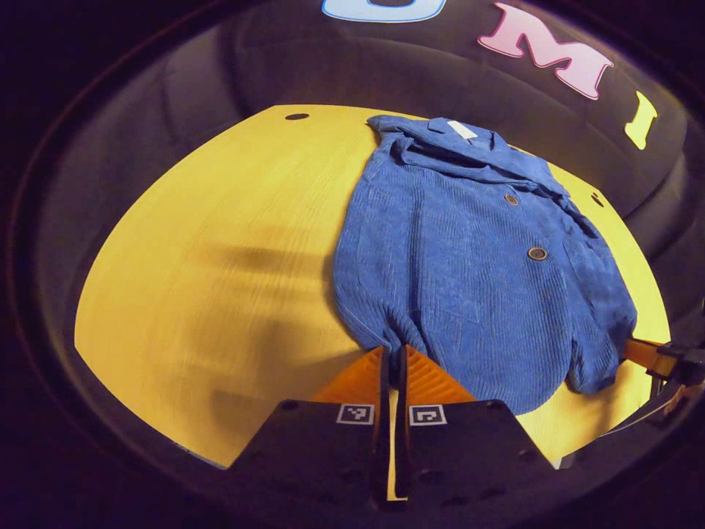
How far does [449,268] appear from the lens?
0.170 meters

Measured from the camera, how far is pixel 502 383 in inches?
4.42

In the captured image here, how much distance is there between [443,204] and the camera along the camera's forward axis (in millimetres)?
218

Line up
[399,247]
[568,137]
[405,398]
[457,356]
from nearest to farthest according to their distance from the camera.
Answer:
[405,398] < [457,356] < [399,247] < [568,137]

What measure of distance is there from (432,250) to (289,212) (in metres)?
0.136

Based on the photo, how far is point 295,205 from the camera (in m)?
0.220

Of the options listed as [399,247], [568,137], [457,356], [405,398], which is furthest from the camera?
[568,137]

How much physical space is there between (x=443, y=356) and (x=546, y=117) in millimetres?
703

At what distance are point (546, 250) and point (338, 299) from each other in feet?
0.671

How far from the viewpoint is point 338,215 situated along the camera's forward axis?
0.689 ft

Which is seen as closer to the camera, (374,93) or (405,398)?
(405,398)

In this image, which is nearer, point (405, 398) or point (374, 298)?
point (405, 398)

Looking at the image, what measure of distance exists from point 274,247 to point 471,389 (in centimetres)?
18.9

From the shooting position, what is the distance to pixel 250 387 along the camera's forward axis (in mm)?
123

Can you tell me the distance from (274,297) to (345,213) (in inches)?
4.15

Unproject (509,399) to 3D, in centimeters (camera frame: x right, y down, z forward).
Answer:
(9.9, 10.3, 10.5)

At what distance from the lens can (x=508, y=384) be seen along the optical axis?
11.1 cm

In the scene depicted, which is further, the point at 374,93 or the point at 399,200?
the point at 374,93

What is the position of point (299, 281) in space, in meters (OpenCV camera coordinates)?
(-0.039, 0.013, 0.170)

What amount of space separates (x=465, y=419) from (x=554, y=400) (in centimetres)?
14.7

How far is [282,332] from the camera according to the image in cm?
14.6

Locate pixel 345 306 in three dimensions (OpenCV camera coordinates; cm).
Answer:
(-0.5, 3.1, 15.0)

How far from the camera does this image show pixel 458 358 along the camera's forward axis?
5.03 inches
